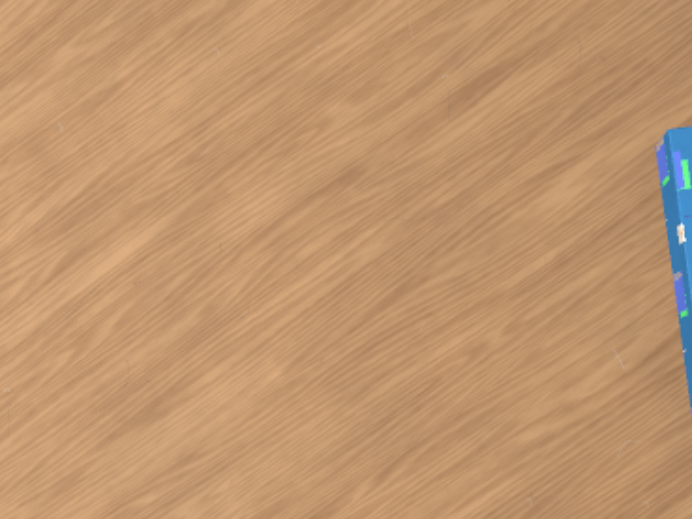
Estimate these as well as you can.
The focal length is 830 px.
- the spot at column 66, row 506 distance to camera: 0.482 m
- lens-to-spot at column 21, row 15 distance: 0.539 m
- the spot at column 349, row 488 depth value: 0.458 m
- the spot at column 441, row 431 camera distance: 0.455 m
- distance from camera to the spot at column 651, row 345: 0.446 m
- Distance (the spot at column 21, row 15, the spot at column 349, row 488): 0.355 m
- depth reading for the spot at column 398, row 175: 0.484 m
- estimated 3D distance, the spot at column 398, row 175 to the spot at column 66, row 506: 0.275 m
